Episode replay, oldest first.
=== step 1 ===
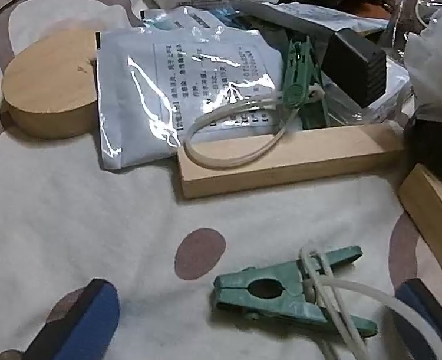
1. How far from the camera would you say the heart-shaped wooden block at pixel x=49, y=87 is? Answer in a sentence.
Looking through the camera, the heart-shaped wooden block at pixel x=49, y=87 is about 5.7 inches away.
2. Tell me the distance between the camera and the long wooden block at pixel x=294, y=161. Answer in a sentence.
The estimated depth of the long wooden block at pixel x=294, y=161 from the camera is 5.3 inches.
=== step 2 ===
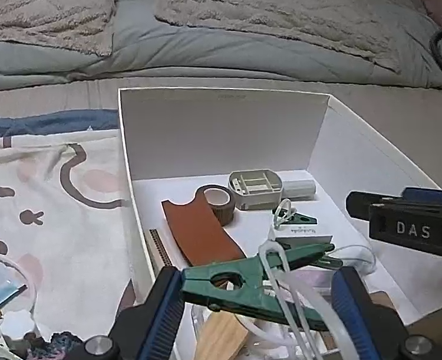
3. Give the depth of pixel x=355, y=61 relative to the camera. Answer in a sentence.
From where the picture was taken, pixel x=355, y=61 is about 34.1 inches away.
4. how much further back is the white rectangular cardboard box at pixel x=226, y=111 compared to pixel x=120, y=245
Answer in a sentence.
Compared with pixel x=120, y=245, the white rectangular cardboard box at pixel x=226, y=111 is farther from the lens by 2.7 inches.
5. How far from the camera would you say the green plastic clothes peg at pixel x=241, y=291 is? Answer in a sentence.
The camera is separated from the green plastic clothes peg at pixel x=241, y=291 by 4.4 inches.
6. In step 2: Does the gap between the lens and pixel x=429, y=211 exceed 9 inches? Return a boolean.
False
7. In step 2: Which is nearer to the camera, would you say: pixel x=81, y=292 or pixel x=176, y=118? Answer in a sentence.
Out of pixel x=81, y=292 and pixel x=176, y=118, closest to the camera is pixel x=81, y=292.
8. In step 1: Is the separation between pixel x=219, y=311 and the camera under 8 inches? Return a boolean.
True
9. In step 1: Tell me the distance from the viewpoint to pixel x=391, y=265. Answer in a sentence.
The distance from the camera to pixel x=391, y=265 is 4.6 inches.
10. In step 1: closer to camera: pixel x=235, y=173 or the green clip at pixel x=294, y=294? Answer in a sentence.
Weighing pixel x=235, y=173 against the green clip at pixel x=294, y=294 for camera distance, the nearer is the green clip at pixel x=294, y=294.
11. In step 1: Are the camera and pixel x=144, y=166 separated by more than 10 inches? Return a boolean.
False
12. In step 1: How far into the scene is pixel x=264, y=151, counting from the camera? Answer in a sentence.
The camera is separated from pixel x=264, y=151 by 5.4 inches.
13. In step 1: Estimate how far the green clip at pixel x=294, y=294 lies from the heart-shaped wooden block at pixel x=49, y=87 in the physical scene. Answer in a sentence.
In the real scene, the heart-shaped wooden block at pixel x=49, y=87 and the green clip at pixel x=294, y=294 are separated by 5.1 inches, point to point.
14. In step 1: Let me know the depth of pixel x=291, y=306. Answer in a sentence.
From where the picture was taken, pixel x=291, y=306 is about 3.9 inches away.
